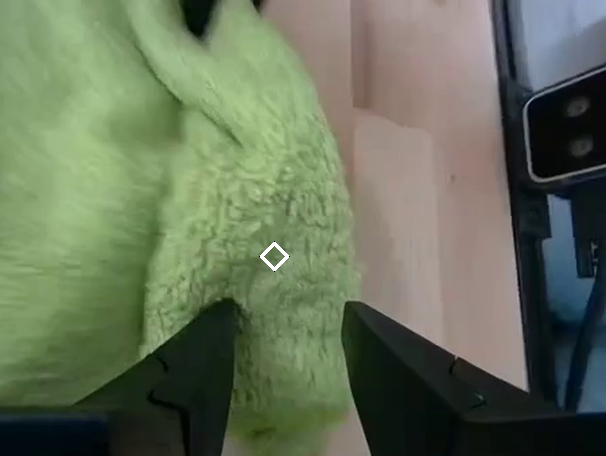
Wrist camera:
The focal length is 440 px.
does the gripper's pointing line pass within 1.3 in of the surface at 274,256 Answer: yes
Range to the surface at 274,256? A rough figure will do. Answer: The depth is 4 in.
